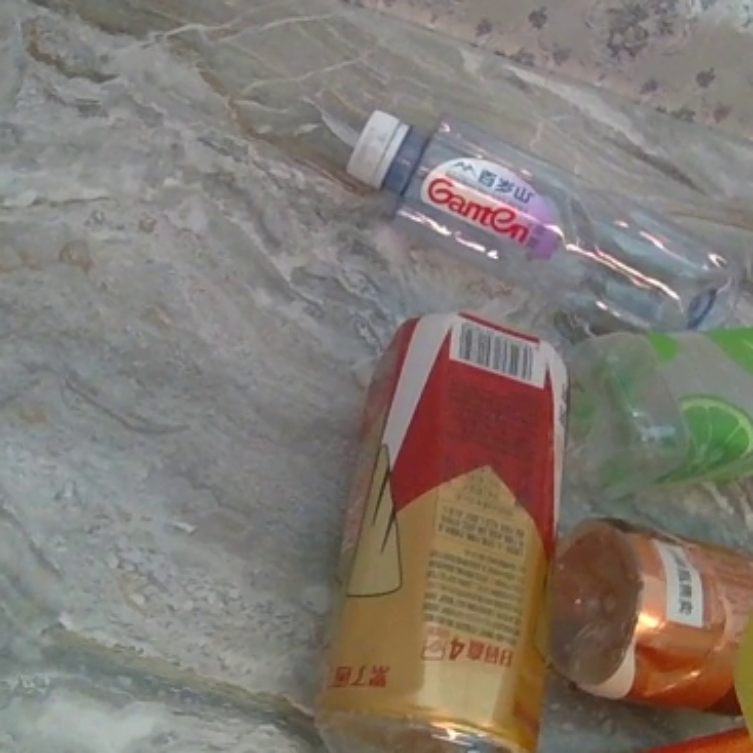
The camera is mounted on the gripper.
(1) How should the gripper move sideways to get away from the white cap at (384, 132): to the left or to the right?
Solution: Left.
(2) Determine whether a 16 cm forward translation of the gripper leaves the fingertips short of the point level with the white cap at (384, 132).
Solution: Yes.
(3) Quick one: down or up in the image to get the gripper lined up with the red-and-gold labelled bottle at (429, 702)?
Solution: Down.
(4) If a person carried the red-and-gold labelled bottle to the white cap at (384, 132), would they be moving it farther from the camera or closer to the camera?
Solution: Farther.
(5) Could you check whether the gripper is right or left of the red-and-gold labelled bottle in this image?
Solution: Left.
